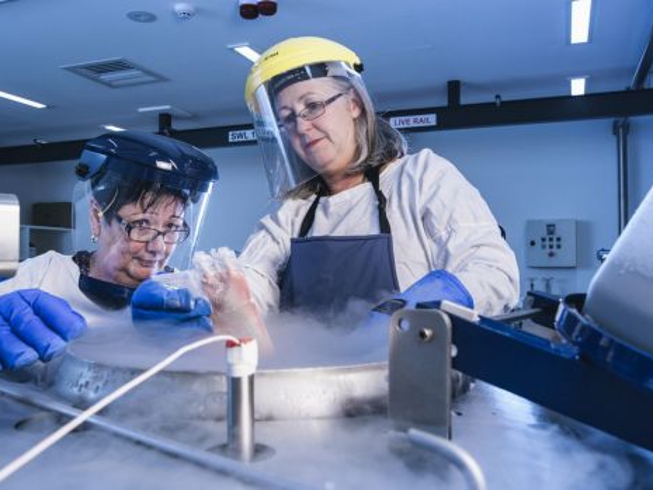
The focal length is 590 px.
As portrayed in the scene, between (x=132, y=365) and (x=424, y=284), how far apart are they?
54 cm

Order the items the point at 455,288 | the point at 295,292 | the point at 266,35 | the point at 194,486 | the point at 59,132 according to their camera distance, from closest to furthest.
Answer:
the point at 194,486 → the point at 455,288 → the point at 295,292 → the point at 266,35 → the point at 59,132

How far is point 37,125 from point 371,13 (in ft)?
15.2

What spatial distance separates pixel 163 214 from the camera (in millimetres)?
1654

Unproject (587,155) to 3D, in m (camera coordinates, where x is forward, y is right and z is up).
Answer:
(5.55, 2.43, 0.84)

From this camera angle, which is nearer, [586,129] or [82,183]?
[82,183]

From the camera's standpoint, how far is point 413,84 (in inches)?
209

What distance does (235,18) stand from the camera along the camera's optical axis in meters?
3.89

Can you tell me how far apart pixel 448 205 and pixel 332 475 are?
101 cm

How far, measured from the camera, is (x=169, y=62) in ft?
15.3

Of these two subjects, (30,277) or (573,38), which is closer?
(30,277)

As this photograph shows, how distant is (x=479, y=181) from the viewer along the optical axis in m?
5.87

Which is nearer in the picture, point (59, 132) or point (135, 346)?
point (135, 346)

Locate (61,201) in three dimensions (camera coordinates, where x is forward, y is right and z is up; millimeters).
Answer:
(8250, -3703, 607)

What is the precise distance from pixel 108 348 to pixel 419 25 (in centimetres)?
367

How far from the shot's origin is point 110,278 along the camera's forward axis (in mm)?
1685

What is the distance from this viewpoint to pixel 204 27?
4.00 meters

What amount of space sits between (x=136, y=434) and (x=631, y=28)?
4.42 meters

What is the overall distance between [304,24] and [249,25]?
1.21 feet

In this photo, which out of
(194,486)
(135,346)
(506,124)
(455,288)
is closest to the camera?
(194,486)

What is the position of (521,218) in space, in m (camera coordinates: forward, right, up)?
(5.70, 1.86, 0.25)

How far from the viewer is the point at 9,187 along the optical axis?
27.3 feet

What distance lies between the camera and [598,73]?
4.95 metres
